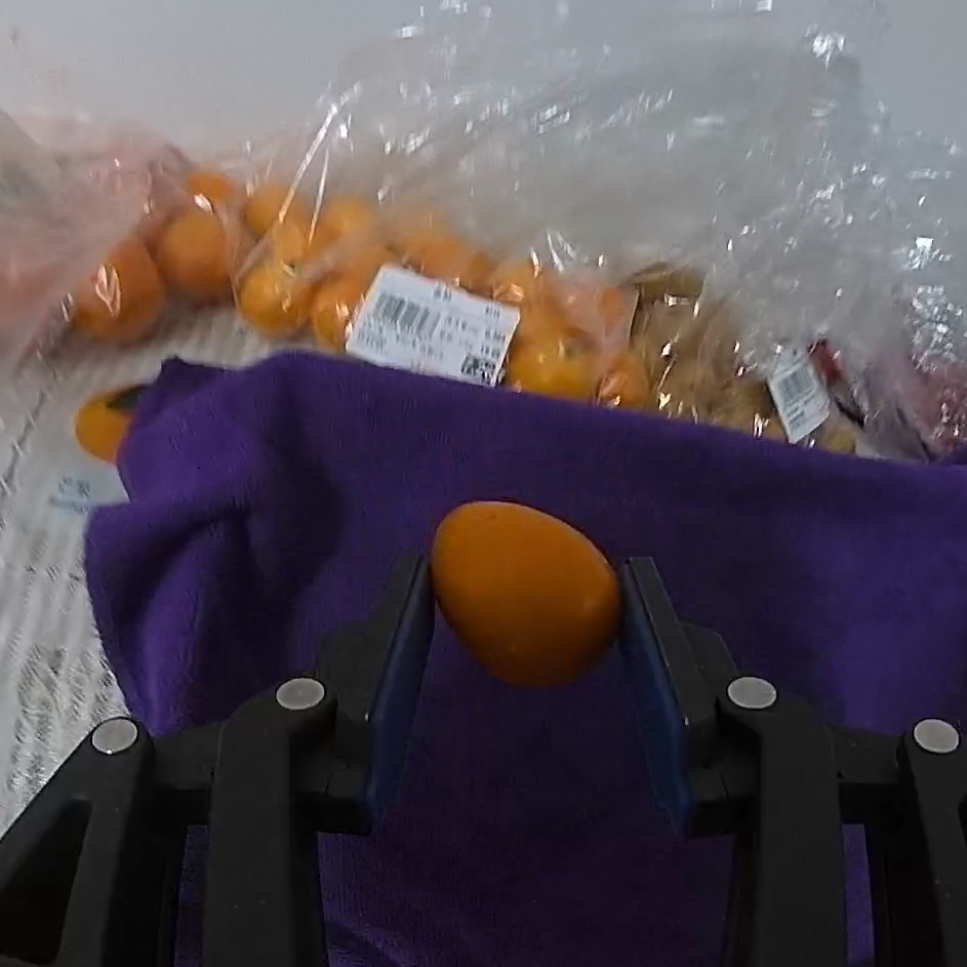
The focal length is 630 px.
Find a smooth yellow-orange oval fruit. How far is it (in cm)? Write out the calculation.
Location: (530, 598)
Opposite edges: (464, 645), (577, 532)
Span in the image = sqrt((577 - 464)**2 + (645 - 532)**2) = 160 px
Physical span ~ 2.9 cm
Distance from the camera = focal length * physical span / span in the image = 630 * 2.9 / 160 = 11.4 cm
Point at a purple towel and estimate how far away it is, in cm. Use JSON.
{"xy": [524, 889], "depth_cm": 12.1}
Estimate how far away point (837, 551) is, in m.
0.234
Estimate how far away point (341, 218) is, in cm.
23.2
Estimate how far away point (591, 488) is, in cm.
20.8
